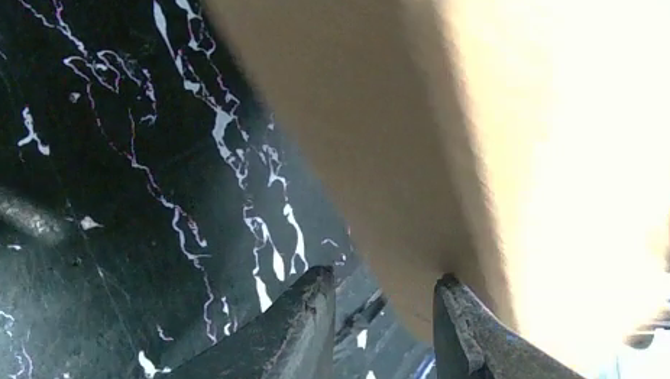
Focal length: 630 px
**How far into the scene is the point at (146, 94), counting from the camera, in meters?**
I'd estimate 0.243m.

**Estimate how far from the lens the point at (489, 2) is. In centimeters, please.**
Around 10.8cm.

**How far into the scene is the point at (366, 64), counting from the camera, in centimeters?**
12.6cm, roughly.

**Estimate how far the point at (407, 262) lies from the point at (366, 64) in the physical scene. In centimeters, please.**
Around 6.6cm, point to point.

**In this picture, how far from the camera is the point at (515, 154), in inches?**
Approximately 4.9in.

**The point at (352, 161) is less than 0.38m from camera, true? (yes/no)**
yes

